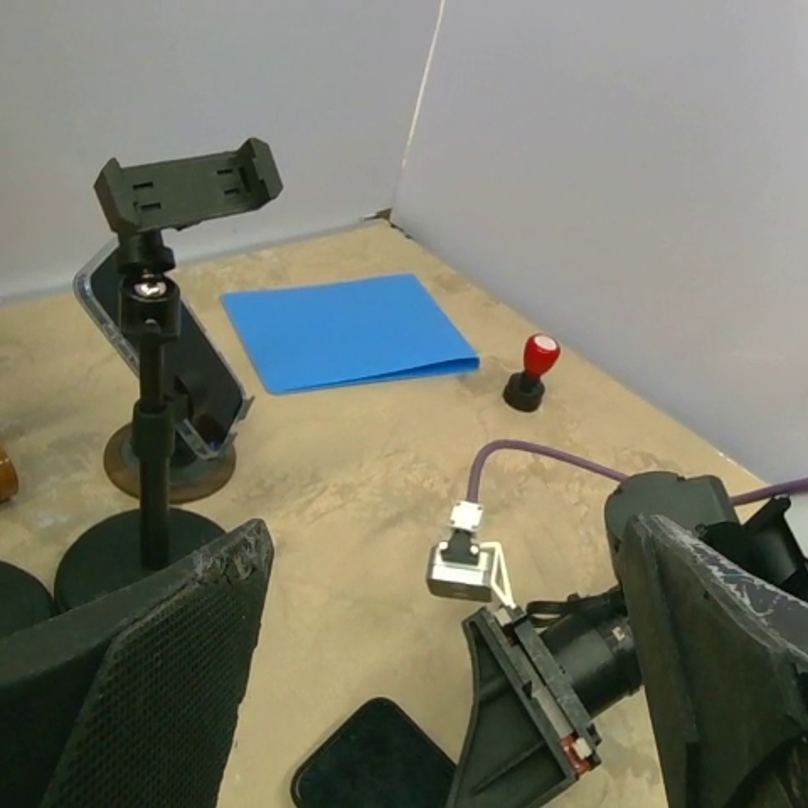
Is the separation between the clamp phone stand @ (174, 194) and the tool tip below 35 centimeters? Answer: Yes
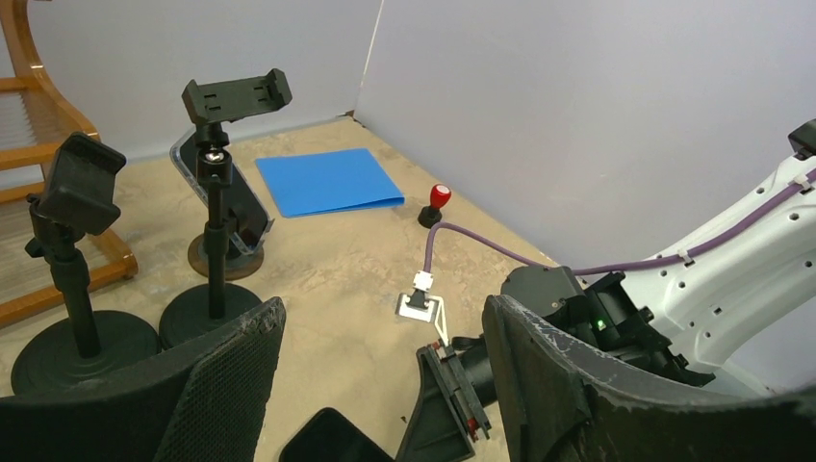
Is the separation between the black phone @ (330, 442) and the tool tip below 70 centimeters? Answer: Yes
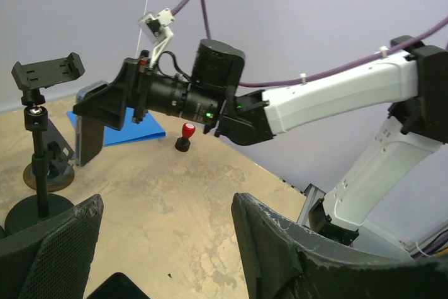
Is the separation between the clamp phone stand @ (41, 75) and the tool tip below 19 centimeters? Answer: No
